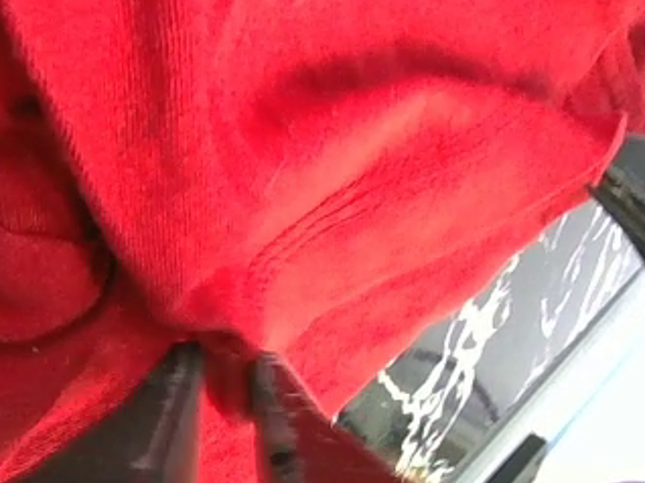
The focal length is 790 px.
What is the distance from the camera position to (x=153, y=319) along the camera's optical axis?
0.423ft

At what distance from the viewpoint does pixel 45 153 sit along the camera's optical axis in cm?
10.5

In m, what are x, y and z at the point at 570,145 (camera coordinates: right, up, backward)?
(0.068, 0.026, -0.228)

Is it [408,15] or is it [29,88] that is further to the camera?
[408,15]

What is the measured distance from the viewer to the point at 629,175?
0.248 m

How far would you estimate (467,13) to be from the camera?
7.01 inches

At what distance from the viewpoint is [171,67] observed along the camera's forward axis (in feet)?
0.343

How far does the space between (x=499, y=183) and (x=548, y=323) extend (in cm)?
20.7

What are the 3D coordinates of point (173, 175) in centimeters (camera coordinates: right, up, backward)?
(-2.1, 0.9, -11.1)

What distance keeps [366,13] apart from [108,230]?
6.8 cm

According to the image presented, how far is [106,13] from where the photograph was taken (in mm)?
96

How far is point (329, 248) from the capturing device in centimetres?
15.6

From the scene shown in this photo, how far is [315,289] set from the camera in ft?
0.518

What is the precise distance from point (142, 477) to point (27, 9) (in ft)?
0.178

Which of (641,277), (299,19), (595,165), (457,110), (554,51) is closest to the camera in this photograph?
(299,19)

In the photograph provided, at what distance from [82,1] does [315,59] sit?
0.055 meters

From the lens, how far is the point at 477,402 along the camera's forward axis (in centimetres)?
35.6

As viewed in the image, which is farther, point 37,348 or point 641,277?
point 641,277

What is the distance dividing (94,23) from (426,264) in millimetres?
128

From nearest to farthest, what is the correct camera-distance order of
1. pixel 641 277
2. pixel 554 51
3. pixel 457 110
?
pixel 457 110
pixel 554 51
pixel 641 277

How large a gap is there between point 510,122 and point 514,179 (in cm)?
1.5

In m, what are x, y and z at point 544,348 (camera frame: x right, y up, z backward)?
(0.110, -0.053, -0.407)

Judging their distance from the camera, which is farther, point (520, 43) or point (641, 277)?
point (641, 277)
